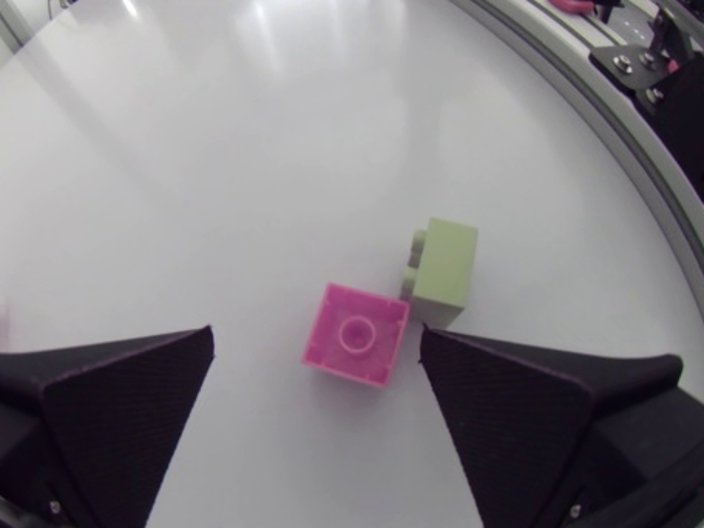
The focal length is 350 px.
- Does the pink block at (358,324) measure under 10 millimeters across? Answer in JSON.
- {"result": false}
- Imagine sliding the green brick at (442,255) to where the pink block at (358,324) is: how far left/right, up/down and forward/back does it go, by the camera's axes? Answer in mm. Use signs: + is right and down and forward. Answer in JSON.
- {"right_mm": -29, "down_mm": 25, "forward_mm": 5}
